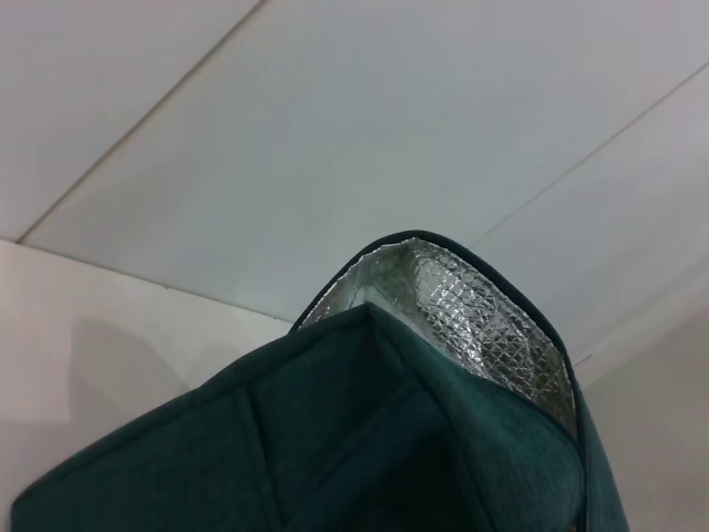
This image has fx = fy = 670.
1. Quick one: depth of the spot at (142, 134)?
Estimated at 13.6 inches.
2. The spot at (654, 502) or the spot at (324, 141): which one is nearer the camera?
The closer one is the spot at (324, 141).
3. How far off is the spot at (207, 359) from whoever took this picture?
17.6 inches from the camera.
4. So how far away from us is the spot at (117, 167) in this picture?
It's roughly 14.1 inches from the lens.
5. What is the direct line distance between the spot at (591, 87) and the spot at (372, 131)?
Close to 7.5 inches.
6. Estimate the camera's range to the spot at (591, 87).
That's 20.2 inches.
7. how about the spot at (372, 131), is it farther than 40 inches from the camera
no
